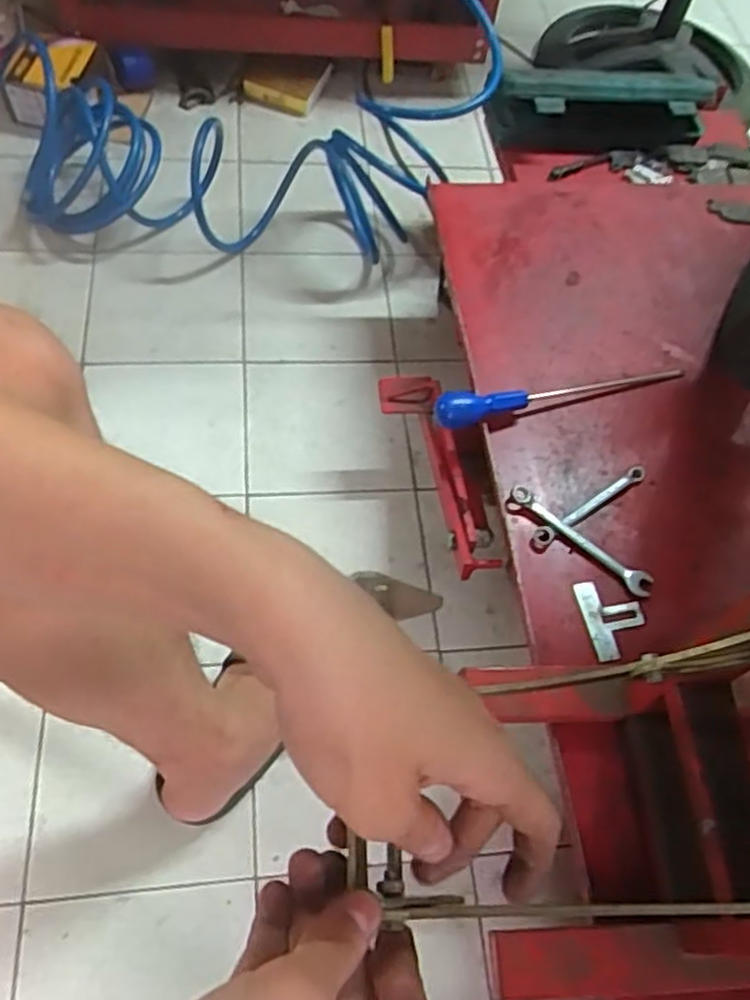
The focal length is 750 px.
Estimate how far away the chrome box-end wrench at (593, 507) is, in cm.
68.5
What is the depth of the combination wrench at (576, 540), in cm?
66.5
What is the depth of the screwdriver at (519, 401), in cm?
72.4
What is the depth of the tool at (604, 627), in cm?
63.7
